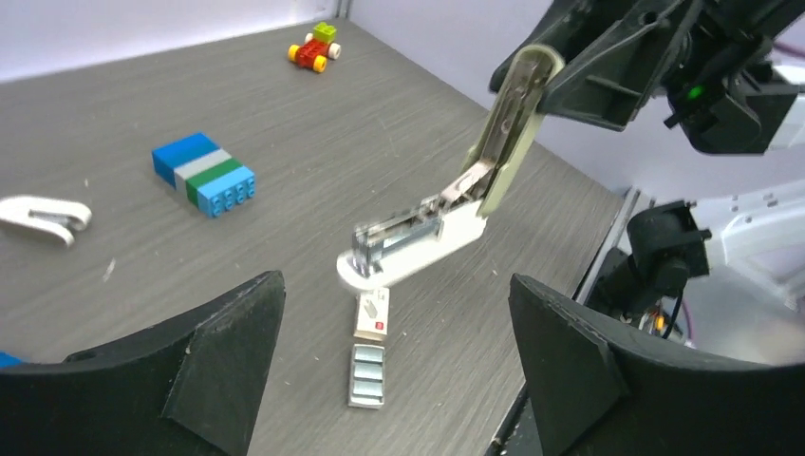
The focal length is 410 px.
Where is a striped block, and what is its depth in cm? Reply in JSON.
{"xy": [199, 170], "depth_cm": 45.1}
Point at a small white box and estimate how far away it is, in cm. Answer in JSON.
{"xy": [373, 309], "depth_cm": 41.9}
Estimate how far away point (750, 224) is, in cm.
40.9
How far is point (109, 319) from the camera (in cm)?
35.5
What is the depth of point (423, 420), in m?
0.377
